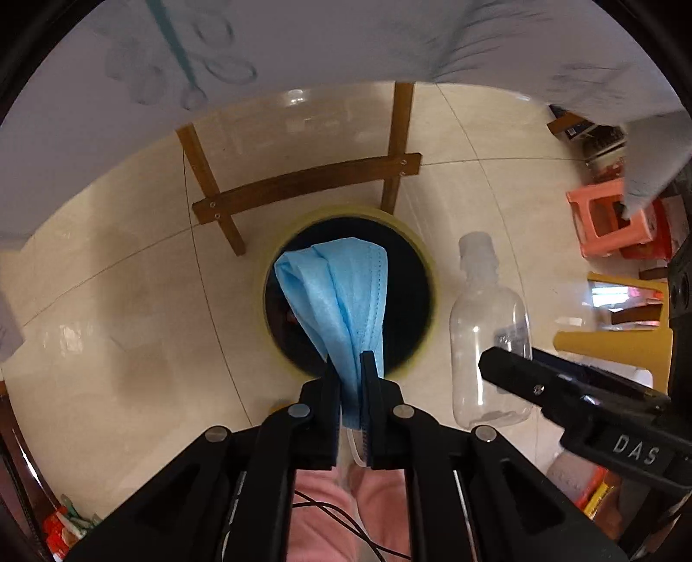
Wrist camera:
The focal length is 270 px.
Operator: Give the depth of the spot at pixel (370,125) relative to the camera. Report lengths in metres. Format: JSON
Robot: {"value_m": 0.591}
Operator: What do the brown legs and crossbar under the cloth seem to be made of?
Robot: They seem to be made of wood.
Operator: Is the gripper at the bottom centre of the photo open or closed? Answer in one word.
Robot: Closed
Operator: Work out how far the yellow-rimmed bin at (424,260) is from the floor at (129,302). Report lengths in metres. Format: JSON
Robot: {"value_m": 0.664}
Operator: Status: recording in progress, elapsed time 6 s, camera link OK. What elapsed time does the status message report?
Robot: The elapsed time is 6 s.
Operator: Please tell me the depth of the yellow-rimmed bin at (424,260) as seen from the camera. Report lengths in metres. Format: JSON
Robot: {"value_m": 0.331}
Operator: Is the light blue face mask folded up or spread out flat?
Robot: The face mask is folded up.
Operator: I'd like the distance from the camera to the floor at (129,302). Report lengths in metres. Format: JSON
Robot: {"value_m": 0.505}
